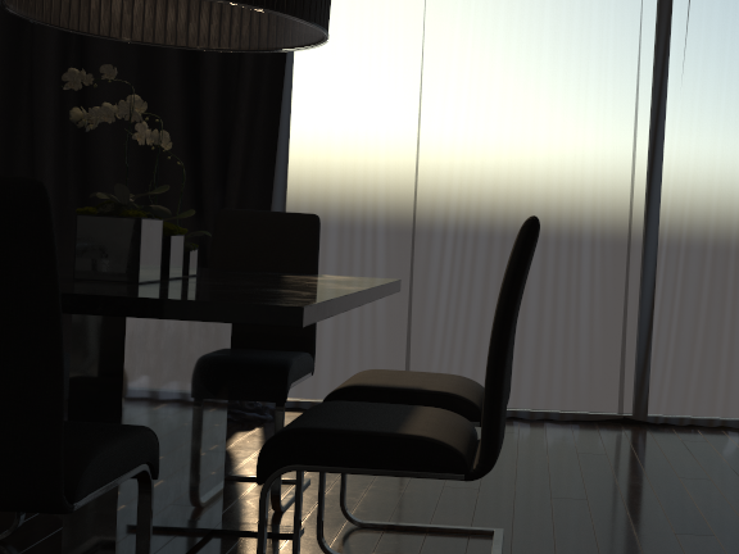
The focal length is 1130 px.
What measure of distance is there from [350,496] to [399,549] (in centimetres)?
66

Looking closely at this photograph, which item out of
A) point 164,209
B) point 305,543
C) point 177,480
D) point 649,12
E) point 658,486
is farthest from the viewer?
point 649,12

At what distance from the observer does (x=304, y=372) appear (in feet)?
12.7

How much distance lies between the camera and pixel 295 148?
5699 mm

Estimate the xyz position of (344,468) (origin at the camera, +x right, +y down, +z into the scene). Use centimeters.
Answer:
(-5, 40, 241)

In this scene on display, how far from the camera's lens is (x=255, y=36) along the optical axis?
3.13m

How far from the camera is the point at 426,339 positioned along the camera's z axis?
18.7ft

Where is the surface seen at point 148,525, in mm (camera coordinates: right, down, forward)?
(-458, 520, 2457)

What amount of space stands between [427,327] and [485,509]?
1.98 m

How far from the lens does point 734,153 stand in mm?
5578

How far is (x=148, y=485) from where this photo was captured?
2451mm

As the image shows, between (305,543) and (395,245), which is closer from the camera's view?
(305,543)

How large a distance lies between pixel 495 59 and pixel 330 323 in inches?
61.8

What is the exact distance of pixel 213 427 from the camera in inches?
132

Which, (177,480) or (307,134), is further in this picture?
(307,134)

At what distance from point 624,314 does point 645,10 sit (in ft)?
5.09

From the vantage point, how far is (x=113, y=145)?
5.54 meters

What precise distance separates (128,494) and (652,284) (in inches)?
140

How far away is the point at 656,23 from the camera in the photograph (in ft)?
18.3

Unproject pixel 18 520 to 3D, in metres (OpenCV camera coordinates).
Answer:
(-0.95, 0.67, 3.26)

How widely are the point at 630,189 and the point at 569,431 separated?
4.16 feet

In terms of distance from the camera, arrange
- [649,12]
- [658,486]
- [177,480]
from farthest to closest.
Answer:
1. [649,12]
2. [658,486]
3. [177,480]

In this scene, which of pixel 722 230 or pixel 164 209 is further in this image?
pixel 722 230
